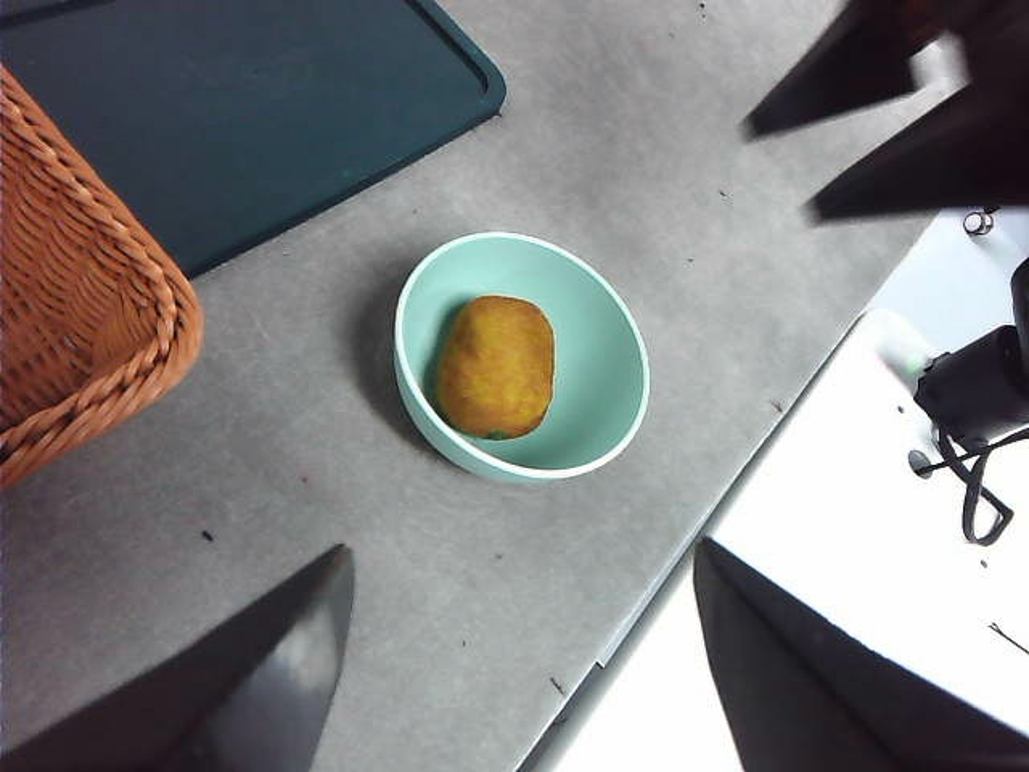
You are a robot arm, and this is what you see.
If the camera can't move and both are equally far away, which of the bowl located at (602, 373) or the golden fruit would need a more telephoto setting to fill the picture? The golden fruit
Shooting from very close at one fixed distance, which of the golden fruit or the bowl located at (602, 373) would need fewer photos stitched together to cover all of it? The golden fruit
